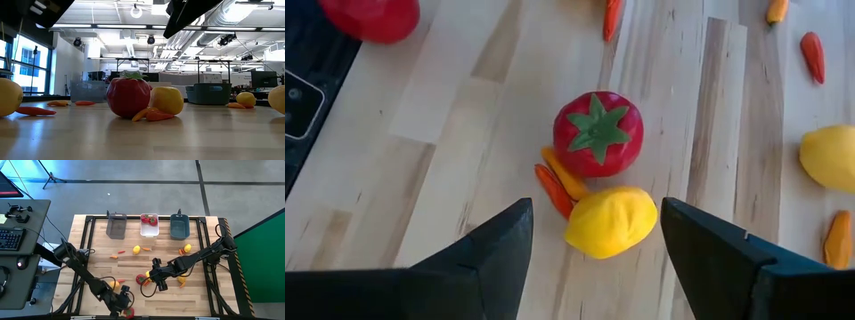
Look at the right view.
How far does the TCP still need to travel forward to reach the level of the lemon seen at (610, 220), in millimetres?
73 millimetres from the fingertips.

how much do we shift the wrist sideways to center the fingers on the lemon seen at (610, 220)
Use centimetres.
1.3 centimetres right, more or less.

